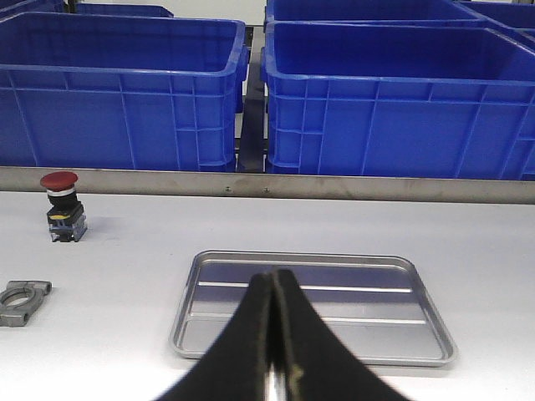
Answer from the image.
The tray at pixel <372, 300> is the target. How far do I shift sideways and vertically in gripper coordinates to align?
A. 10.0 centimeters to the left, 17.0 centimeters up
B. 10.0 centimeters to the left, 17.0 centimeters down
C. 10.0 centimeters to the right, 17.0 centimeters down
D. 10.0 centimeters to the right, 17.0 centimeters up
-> C
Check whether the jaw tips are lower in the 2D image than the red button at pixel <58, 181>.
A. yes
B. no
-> A
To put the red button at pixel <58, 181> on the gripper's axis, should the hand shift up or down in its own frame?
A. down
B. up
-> A
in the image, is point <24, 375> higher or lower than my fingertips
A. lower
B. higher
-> A
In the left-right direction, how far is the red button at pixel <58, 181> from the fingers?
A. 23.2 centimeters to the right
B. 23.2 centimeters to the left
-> B
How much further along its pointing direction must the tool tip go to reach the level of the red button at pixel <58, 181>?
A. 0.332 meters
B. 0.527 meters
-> A
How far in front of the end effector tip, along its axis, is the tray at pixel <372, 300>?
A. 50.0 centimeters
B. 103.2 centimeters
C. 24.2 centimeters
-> C
